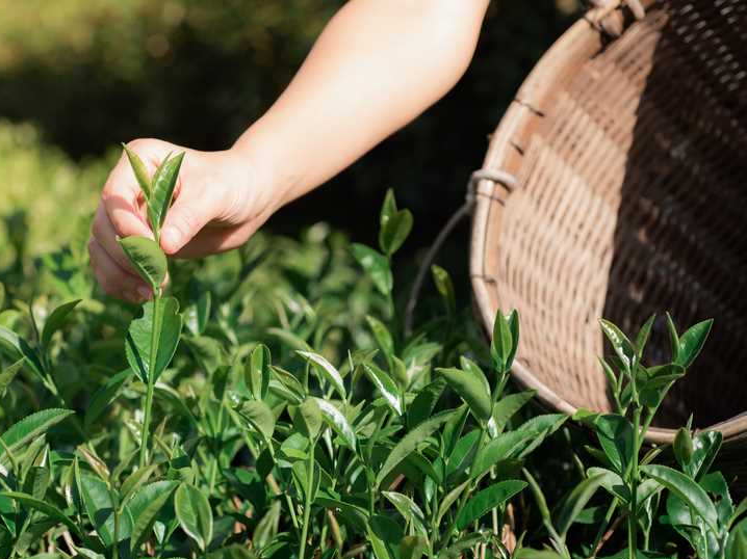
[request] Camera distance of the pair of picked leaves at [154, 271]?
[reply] The depth is 72.5 centimetres.
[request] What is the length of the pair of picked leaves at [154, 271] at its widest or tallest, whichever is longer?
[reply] I'd guess 11.3 centimetres.
